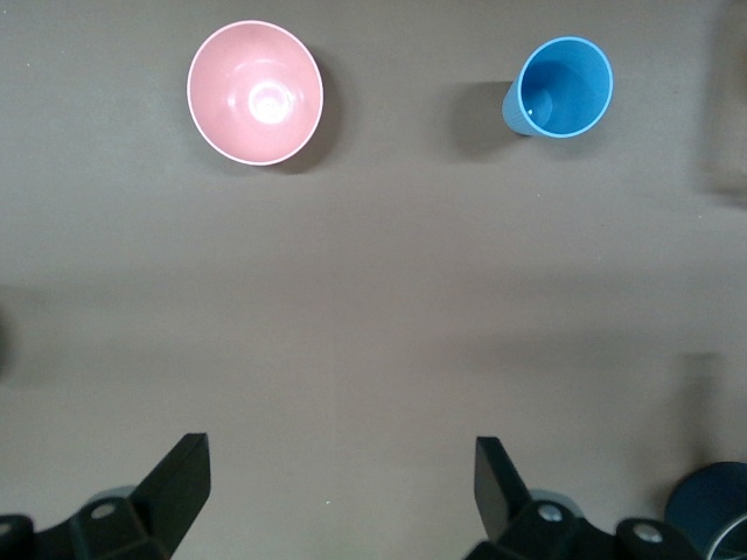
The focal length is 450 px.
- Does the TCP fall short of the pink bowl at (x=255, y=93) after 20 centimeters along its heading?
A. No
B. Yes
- B.
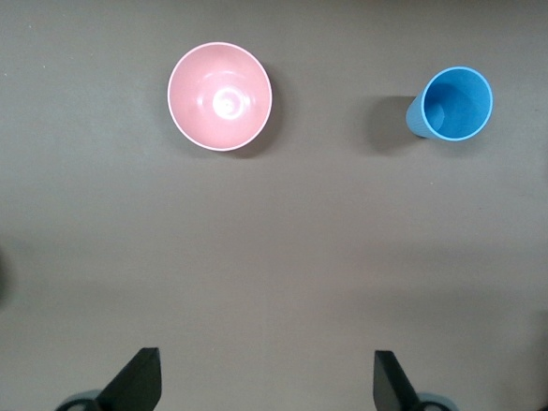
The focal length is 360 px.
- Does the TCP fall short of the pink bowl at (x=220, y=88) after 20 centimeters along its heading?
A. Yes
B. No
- A.
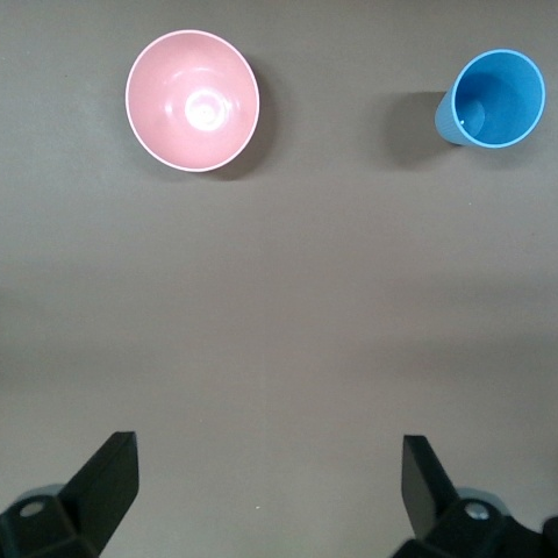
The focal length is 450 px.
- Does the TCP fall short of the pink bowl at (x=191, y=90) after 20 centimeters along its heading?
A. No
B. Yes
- B.
